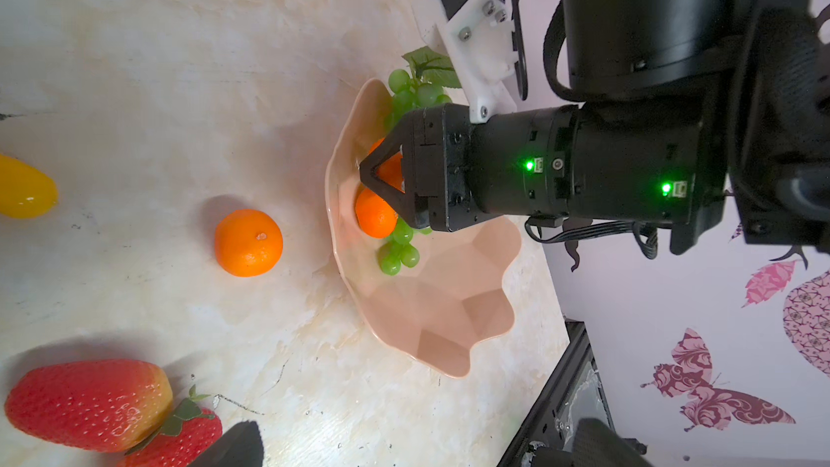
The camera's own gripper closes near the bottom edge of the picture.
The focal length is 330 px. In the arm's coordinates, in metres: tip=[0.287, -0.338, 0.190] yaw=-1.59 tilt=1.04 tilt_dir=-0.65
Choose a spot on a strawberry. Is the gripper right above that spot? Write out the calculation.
Strawberry: pixel (90, 405)
Where the gripper would land: (223, 401)
Error right in the image ~ -0.064 m
Error up in the image ~ 0.005 m
Image right, in the arm's axes = (cos(yaw), sin(yaw)) = (cos(-1.59), sin(-1.59)) = (-0.019, -1.000)
Image up, in the arm's axes = (-sin(yaw), cos(yaw)) = (1.000, -0.019)
Move = error right * image right + error up * image up = -0.064 * (-0.019, -1.000) + 0.005 * (1.000, -0.019) = (0.006, 0.064) m
New position = tip + move = (0.287, -0.338) + (0.006, 0.064) = (0.293, -0.274) m
Distance to move = sqrt(0.006**2 + 0.064**2) = 0.064 m
Lined up (within 0.02 m)? 0.064 >= 0.02, so no
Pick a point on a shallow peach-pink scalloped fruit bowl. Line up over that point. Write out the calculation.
Shallow peach-pink scalloped fruit bowl: pixel (431, 309)
Where the gripper would land: (223, 401)
Error right in the image ~ 0.174 m
Error up in the image ~ 0.069 m
Image right, in the arm's axes = (cos(yaw), sin(yaw)) = (cos(-1.59), sin(-1.59)) = (-0.019, -1.000)
Image up, in the arm's axes = (-sin(yaw), cos(yaw)) = (1.000, -0.019)
Move = error right * image right + error up * image up = 0.174 * (-0.019, -1.000) + 0.069 * (1.000, -0.019) = (0.066, -0.175) m
New position = tip + move = (0.287, -0.338) + (0.066, -0.175) = (0.353, -0.513) m
Distance to move = sqrt(0.066**2 + (-0.175)**2) = 0.187 m
Already lined up (within 0.02 m)? 0.187 >= 0.02, so no
